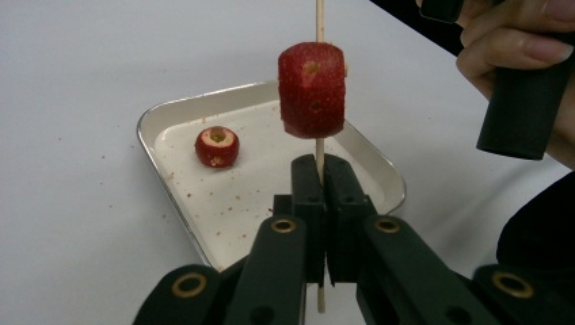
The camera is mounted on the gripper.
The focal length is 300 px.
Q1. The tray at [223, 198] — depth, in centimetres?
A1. Its depth is about 18.6 centimetres.

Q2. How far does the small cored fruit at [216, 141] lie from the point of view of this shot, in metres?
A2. It's 0.200 metres away.

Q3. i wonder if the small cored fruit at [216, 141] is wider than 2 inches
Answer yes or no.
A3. no

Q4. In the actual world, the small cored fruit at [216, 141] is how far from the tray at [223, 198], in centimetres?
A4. They're about 4.0 centimetres apart.

